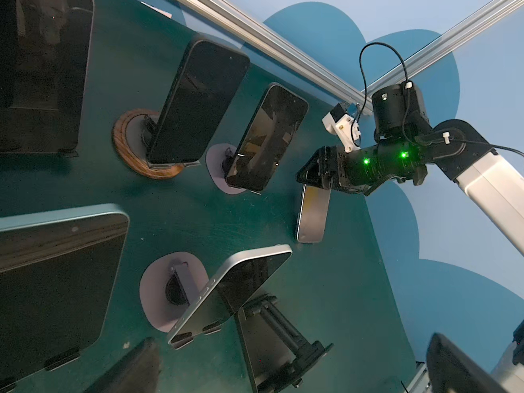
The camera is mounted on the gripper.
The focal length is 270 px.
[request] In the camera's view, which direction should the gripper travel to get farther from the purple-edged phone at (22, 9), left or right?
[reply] right
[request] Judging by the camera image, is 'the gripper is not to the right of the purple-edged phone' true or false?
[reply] false
